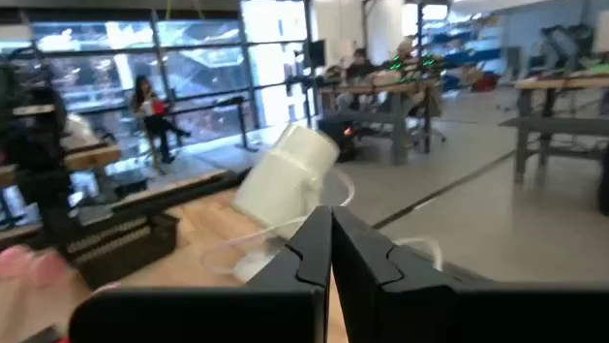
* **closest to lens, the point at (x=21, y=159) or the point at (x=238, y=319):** the point at (x=238, y=319)
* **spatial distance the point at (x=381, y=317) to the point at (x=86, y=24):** 15 feet
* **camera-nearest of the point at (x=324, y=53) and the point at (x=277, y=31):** the point at (x=324, y=53)
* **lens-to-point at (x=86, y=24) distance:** 11 feet
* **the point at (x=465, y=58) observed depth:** 14 feet
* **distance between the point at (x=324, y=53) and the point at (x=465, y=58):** 7 feet
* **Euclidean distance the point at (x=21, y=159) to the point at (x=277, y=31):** 15 feet
